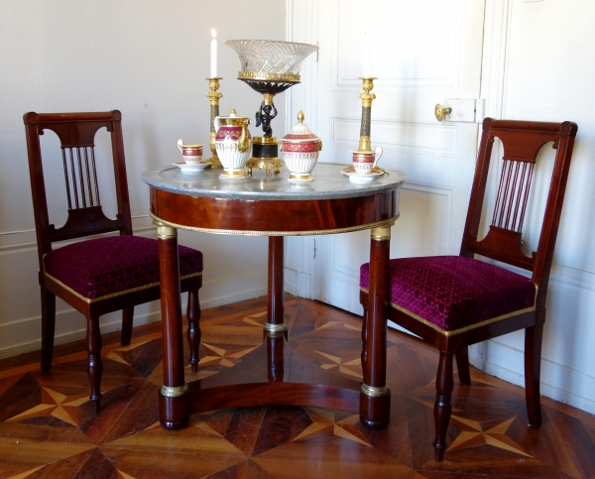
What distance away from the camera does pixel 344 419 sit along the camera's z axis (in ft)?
7.02

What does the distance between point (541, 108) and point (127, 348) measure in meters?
1.98

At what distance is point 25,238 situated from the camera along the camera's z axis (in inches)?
104

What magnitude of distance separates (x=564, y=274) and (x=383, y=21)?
138cm

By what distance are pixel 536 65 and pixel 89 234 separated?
1860mm

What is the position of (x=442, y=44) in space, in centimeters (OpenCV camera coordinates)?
(61, -82, 255)

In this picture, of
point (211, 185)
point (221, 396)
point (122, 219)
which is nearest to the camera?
point (211, 185)

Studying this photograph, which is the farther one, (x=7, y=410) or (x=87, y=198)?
(x=87, y=198)

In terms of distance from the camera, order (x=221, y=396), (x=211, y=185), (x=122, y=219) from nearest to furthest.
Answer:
(x=211, y=185), (x=221, y=396), (x=122, y=219)

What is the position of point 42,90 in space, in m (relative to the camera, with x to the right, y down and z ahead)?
(-1.08, -0.63, 2.59)

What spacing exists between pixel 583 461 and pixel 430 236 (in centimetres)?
114

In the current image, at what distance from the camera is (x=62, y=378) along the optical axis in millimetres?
2438

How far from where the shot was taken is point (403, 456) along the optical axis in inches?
75.4

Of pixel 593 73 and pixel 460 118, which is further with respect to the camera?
pixel 460 118

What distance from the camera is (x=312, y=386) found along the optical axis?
215cm

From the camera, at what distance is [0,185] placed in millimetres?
2553

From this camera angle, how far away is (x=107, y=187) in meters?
2.82

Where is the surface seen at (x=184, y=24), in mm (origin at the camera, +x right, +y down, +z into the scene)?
(-541, -1035, 2936)

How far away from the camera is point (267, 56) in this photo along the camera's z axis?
2084 mm

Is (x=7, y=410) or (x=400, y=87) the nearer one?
(x=7, y=410)

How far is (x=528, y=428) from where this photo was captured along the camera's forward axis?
2.09 meters

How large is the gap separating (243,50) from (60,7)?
1.00m

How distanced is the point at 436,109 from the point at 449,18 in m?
0.37
